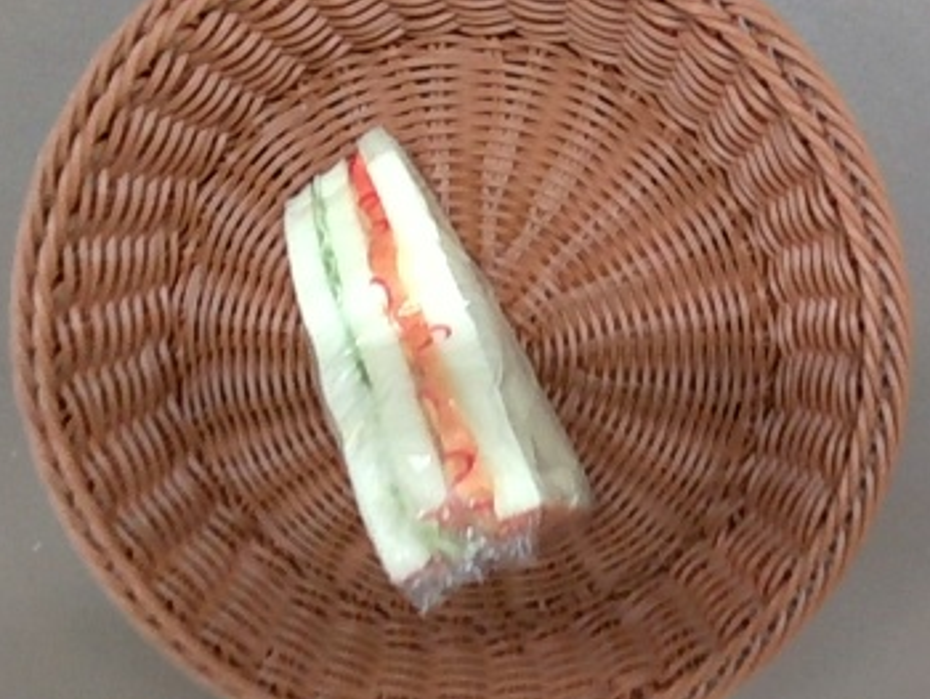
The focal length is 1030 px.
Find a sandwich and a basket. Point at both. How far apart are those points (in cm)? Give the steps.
Sandwich: at (421, 397), depth ≈ 28.3 cm
Basket: at (753, 203), depth ≈ 36.0 cm
Gap across the image ≈ 12.7 cm
Depth gap = 36.0 - 28.3 = 7.7 cm
Total distance = sqrt(gap across the image^2 + depth gap^2) = sqrt(12.7^2 + 7.7^2) = 14.9 cm
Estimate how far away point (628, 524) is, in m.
0.392
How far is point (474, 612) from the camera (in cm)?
40.3
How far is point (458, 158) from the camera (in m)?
0.354
